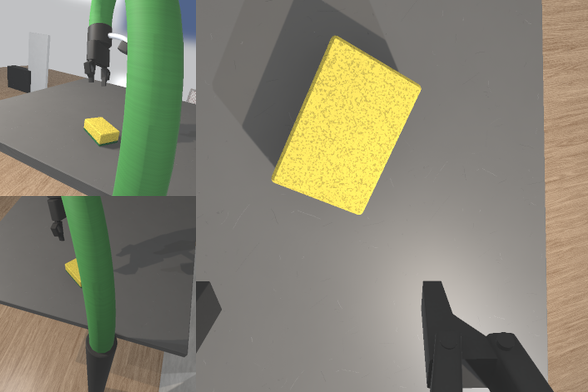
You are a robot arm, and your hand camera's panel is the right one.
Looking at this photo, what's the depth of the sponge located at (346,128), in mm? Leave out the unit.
199
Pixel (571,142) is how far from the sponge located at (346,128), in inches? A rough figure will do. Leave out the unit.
53
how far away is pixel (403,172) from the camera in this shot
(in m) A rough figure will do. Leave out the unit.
0.25
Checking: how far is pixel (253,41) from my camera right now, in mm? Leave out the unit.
206
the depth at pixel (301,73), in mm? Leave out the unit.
217
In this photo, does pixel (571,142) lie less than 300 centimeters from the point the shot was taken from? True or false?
True.
